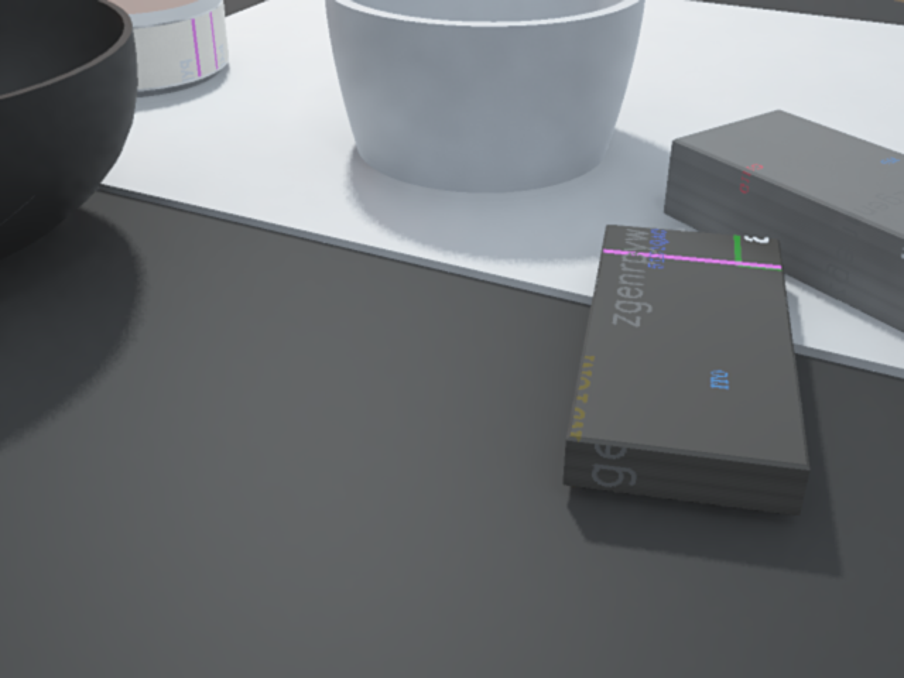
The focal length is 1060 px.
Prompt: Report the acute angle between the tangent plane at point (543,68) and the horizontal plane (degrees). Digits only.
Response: 85

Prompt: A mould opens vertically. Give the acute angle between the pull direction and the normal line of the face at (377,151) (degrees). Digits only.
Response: 77

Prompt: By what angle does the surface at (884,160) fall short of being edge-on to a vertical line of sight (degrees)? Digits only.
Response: 90

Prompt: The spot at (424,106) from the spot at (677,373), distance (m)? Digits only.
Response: 0.146

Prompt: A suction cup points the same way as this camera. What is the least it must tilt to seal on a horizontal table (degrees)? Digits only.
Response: 58

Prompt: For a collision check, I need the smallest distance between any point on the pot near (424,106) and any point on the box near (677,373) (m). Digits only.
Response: 0.054

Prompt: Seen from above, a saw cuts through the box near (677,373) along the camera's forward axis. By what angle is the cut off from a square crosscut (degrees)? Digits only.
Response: 78

